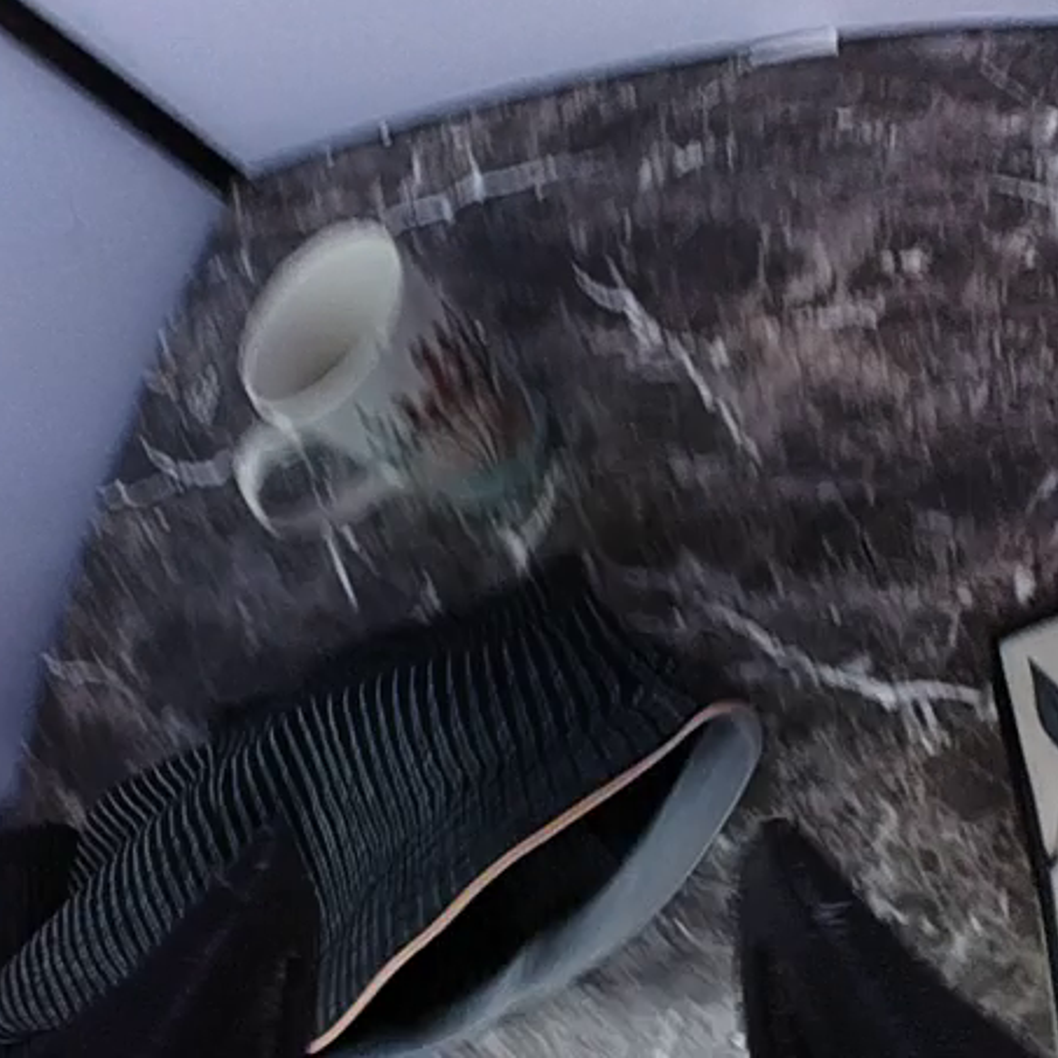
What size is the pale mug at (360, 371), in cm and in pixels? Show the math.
Actual size ~ 11.8 cm
Edges: (245, 387), (500, 353)
Size in the image = sqrt((500 - 245)**2 + (387 - 353)**2) = 257 px
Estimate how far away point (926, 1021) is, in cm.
6.1
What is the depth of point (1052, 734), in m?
0.234
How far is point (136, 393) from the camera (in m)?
0.747
